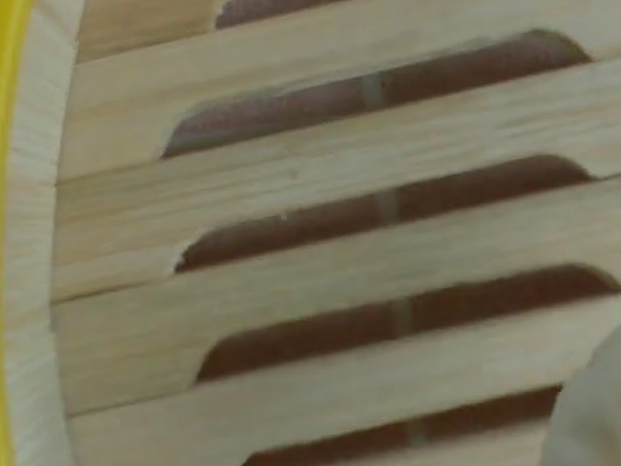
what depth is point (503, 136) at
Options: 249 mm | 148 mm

148 mm

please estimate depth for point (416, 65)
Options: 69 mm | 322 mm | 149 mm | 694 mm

149 mm

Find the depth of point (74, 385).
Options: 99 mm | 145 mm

145 mm

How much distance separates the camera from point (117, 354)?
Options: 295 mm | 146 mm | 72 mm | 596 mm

146 mm

